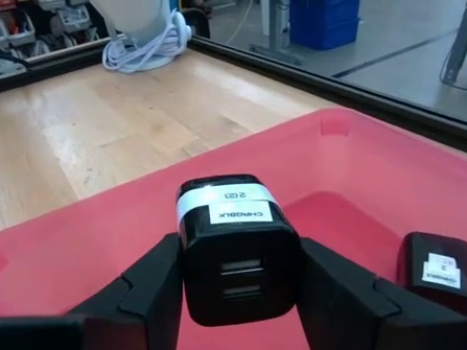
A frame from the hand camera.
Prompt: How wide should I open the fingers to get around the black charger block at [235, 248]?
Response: 32 millimeters

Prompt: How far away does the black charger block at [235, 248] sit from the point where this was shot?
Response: 91 millimeters

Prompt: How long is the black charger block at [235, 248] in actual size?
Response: 47 millimeters

